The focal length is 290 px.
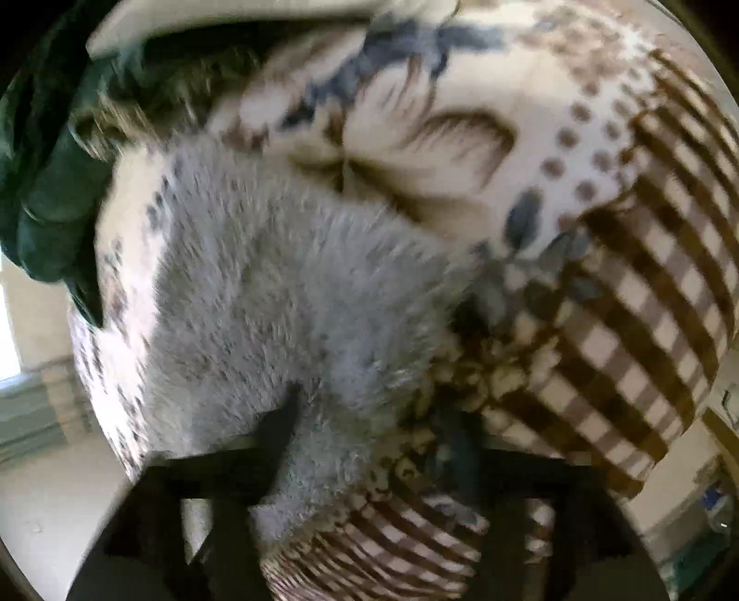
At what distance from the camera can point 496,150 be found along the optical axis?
4.29 inches

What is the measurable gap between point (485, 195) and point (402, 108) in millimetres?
64

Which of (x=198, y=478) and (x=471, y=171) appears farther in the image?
(x=471, y=171)

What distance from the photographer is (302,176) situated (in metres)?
0.152

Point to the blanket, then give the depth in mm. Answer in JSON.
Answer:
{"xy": [462, 139], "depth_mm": 114}

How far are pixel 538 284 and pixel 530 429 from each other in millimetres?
78

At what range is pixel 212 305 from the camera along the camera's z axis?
184 millimetres

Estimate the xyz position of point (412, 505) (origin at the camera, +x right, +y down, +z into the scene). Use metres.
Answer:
(0.034, 0.135, 0.167)

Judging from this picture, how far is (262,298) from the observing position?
0.551 feet

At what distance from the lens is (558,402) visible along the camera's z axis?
119mm

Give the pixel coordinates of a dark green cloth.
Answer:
(56,194)

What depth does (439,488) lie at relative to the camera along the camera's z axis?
15.6 cm

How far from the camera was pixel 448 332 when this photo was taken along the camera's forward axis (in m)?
0.137

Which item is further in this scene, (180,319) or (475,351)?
(180,319)

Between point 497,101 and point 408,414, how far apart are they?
17.7cm

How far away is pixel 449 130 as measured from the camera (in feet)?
0.378

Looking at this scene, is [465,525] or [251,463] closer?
[251,463]

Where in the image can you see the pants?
[287, 287]

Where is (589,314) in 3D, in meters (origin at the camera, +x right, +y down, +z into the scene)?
(0.109, 0.000, 0.106)

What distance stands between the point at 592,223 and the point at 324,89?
0.168 m
